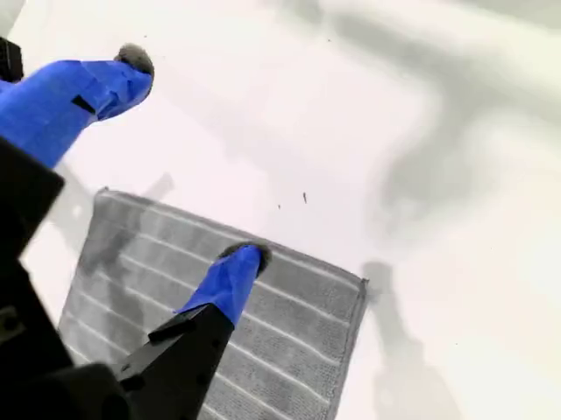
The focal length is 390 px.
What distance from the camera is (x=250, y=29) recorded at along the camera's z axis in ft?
1.11

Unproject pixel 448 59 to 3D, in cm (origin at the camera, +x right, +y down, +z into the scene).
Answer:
(10.5, -9.6, 25.5)

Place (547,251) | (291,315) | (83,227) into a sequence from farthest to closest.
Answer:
(83,227), (291,315), (547,251)

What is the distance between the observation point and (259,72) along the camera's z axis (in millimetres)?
327

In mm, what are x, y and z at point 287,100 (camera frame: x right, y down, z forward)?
(3, -85, 310)

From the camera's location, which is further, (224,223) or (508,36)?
(224,223)

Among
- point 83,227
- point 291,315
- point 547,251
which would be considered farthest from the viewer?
point 83,227

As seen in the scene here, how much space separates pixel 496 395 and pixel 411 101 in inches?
7.07

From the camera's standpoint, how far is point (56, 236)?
0.42 metres

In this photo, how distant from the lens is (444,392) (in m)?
0.22

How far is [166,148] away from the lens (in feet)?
1.20

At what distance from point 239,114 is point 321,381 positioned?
0.701ft

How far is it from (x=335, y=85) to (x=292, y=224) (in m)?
0.11

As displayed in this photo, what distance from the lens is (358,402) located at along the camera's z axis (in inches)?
9.58

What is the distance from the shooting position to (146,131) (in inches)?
15.04

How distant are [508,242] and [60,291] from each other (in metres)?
0.40

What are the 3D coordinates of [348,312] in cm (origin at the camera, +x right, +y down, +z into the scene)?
(4.2, 6.7, 25.7)

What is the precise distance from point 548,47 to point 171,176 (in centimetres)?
29.1

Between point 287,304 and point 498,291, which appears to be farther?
point 287,304

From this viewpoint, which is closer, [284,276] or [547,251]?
[547,251]

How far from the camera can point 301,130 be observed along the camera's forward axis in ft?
0.98

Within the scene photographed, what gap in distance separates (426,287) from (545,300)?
60 mm

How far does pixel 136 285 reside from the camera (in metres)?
0.35
